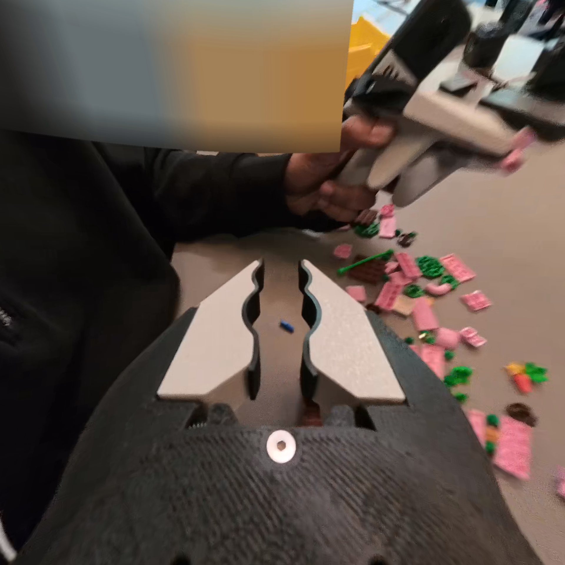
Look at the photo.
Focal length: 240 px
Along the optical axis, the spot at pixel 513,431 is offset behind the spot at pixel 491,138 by 46 mm.
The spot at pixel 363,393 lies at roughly 64 mm from the camera.
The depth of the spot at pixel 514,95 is 378 mm.
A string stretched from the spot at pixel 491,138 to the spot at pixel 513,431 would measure 186 mm.
